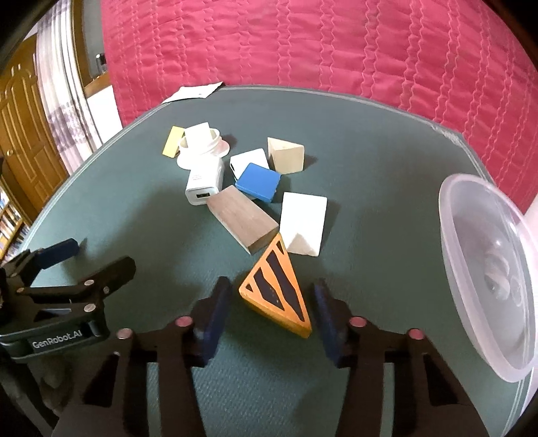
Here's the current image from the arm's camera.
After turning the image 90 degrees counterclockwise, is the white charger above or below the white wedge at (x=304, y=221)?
below

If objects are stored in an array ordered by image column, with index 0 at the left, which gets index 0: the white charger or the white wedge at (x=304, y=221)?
the white charger

